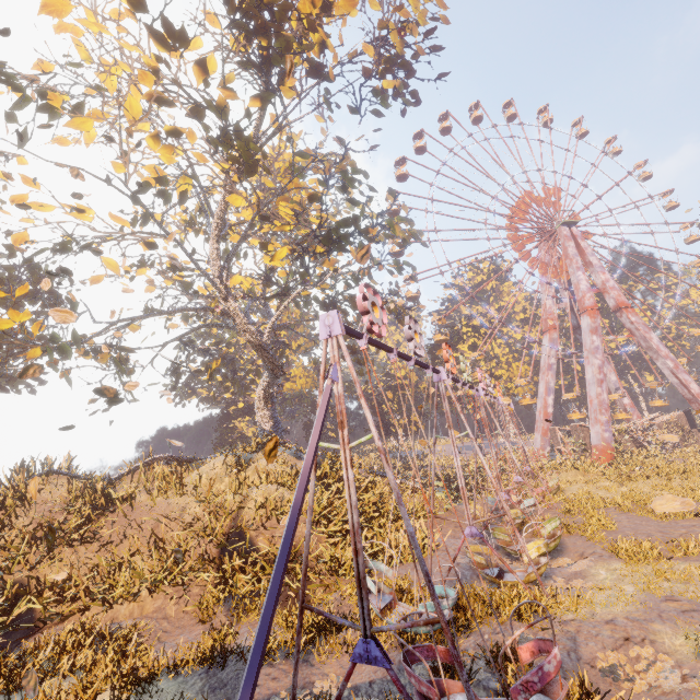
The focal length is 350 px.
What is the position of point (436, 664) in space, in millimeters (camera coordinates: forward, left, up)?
(7023, -1745, -6310)

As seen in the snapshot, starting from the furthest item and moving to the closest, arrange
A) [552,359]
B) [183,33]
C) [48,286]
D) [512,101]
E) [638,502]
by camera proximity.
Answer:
[512,101], [552,359], [638,502], [183,33], [48,286]

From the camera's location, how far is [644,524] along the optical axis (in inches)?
542

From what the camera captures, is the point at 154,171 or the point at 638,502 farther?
the point at 638,502

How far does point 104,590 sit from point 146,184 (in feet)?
43.6

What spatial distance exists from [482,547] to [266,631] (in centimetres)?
1020

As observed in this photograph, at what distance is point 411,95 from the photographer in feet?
60.1

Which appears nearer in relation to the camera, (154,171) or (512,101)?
(154,171)

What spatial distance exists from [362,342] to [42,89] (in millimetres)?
12183

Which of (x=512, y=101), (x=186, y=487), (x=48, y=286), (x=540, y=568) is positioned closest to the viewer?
(x=48, y=286)

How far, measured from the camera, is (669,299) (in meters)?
69.2

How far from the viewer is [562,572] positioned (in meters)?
10.6

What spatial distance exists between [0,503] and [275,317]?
13598 mm

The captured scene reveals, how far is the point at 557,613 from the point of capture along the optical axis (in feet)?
26.4

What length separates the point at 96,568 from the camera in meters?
12.3

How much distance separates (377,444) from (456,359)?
46099mm

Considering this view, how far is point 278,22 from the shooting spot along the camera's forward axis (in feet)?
41.3

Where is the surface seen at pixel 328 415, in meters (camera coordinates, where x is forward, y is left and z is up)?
(56.94, 3.47, -10.59)

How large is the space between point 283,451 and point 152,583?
30.5 ft

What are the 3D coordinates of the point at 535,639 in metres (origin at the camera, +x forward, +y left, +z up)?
(5.30, -2.81, -4.38)

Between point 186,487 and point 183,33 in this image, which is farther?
point 186,487

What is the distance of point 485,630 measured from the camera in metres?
7.98

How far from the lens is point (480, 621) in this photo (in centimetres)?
804
